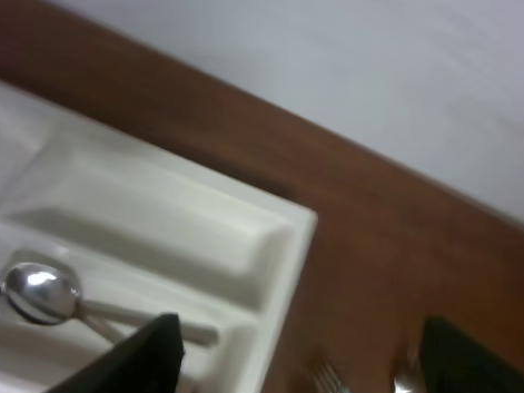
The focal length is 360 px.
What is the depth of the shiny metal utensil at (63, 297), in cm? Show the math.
Actual span ≈ 4.6 cm
Edges: (57, 324), (70, 272)
Apparent span = sqrt((70 - 57)^2 + (324 - 272)^2) = 54 px
Distance = focal length * actual span / apparent span = 360 * 4.6 / 54 = 30.7 cm
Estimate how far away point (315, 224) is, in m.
0.425
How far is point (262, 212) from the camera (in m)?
0.366
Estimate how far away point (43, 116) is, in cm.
34.3
